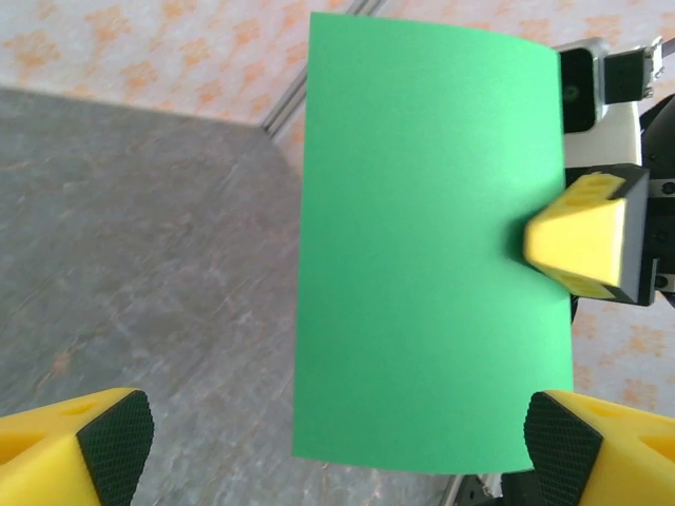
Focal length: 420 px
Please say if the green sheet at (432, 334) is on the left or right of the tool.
right

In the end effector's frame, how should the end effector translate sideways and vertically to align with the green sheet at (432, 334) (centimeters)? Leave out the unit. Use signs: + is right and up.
(3.8, -3.0)

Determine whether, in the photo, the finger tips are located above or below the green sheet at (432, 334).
below

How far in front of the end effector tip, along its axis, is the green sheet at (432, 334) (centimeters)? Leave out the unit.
6.7

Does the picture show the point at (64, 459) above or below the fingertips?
below

